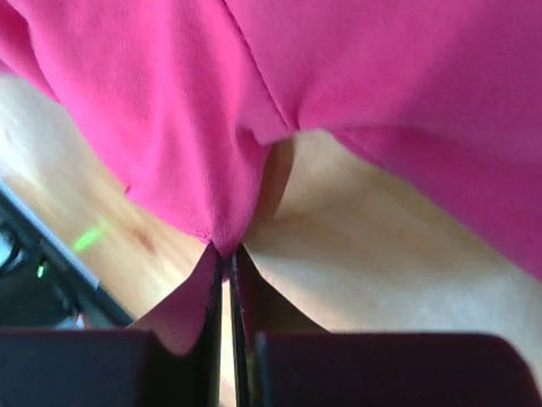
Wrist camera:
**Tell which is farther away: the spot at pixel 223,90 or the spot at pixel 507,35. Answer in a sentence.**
I'd go with the spot at pixel 223,90.

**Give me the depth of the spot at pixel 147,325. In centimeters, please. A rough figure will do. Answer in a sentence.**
The camera is 8 cm from the spot at pixel 147,325.

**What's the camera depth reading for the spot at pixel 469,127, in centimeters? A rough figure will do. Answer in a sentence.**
Its depth is about 7 cm.

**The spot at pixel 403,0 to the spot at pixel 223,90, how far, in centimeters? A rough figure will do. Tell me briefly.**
approx 5 cm

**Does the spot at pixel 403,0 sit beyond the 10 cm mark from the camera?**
no

